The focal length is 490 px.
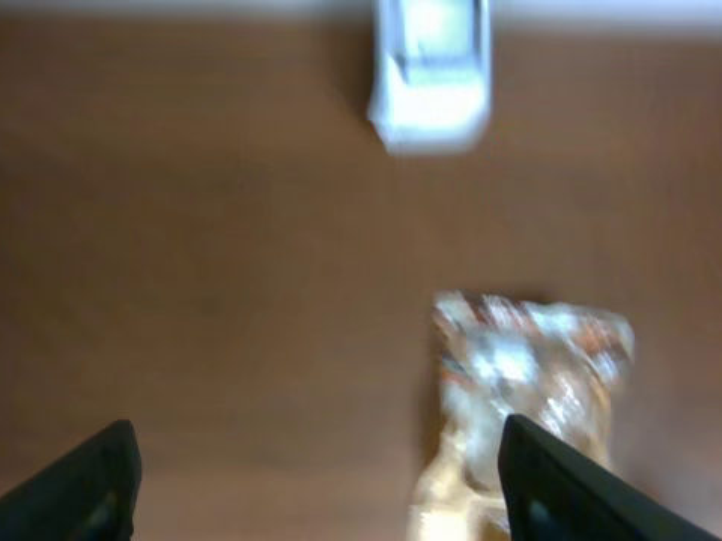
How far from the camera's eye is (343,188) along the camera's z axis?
1.487 ft

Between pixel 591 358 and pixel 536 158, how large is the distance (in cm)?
19.6

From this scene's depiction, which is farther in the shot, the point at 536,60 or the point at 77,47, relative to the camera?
the point at 536,60

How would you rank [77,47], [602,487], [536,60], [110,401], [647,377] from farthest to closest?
[536,60], [647,377], [77,47], [110,401], [602,487]

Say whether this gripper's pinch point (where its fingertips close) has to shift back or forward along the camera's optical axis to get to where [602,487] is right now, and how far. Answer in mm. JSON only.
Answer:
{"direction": "back", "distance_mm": 27}

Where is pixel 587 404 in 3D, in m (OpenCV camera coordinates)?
(0.196, 0.117, 0.439)

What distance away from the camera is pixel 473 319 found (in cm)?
45.3

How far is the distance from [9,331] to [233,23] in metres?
0.345

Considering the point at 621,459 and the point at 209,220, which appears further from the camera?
the point at 621,459

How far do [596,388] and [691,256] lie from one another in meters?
0.174

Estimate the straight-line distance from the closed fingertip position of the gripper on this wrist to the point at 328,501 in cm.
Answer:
34.9

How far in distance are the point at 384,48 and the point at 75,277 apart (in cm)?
32.2

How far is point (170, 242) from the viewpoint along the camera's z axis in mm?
418

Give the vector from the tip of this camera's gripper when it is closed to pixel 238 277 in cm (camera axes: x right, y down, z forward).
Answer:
(-10.0, -2.8, 32.8)

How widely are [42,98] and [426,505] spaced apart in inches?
19.47

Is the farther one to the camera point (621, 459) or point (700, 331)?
point (700, 331)

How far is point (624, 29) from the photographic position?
0.535 m

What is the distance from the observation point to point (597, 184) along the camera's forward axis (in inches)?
19.65

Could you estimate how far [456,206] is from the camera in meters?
0.469

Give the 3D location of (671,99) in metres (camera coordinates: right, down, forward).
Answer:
(0.322, -0.178, 0.531)

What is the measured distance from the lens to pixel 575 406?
0.434 meters

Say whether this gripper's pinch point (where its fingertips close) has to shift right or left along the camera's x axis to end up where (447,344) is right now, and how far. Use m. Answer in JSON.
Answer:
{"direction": "right", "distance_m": 0.085}

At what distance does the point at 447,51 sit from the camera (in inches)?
16.12

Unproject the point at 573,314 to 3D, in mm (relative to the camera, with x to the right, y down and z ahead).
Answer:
(197, 41, 469)

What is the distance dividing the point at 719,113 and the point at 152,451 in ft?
2.122

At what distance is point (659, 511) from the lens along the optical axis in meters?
0.063

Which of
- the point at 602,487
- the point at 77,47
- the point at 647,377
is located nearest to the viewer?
the point at 602,487
